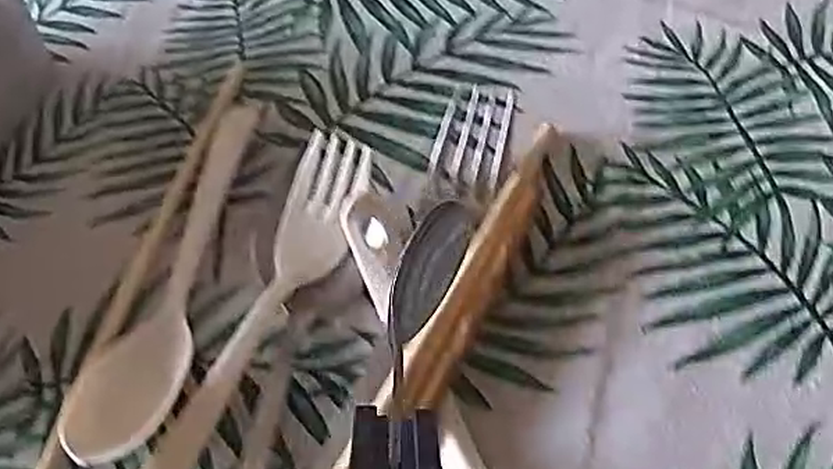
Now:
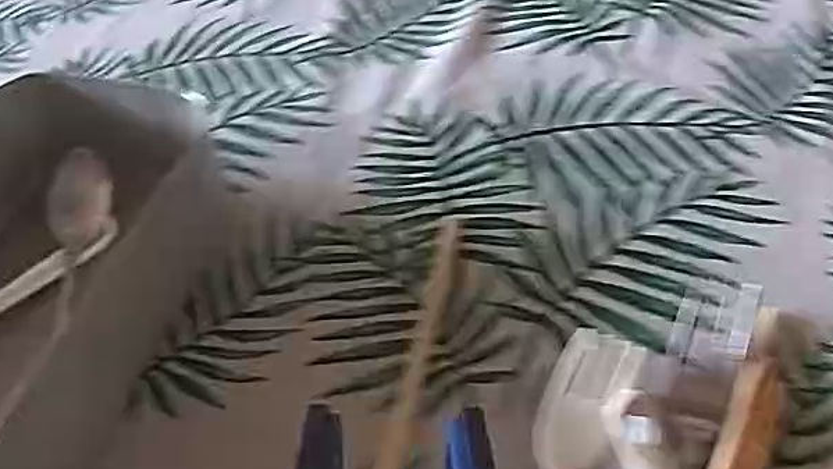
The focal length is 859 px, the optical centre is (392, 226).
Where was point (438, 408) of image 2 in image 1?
[188, 228]
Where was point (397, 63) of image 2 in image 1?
out of view
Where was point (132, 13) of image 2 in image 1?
out of view
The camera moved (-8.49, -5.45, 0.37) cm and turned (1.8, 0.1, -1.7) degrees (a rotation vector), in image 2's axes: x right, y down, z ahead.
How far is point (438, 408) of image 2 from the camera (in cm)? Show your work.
Same point in image 1: (188, 228)
Lens distortion: small
Without the rotation = (188, 228) rotated by (-1.8, -0.1, 1.7) degrees = (186, 249)
Disparity in x = 186 - 438 = -252 px
Pixels from centre = 186 - 392 = -206 px
Depth = (focal length × move right - pixels from centre × move ahead) / disparity = (859 × (-8.49) - (-206) × 0.37) / (-252) = (-7292.91 - (-76.22)) / (-252) = -7216.69 / (-252) = 28.6 cm
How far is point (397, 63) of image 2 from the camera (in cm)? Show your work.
Same point in image 1: out of view, so can't triangulate
Estimated depth ≈ 42.2 cm
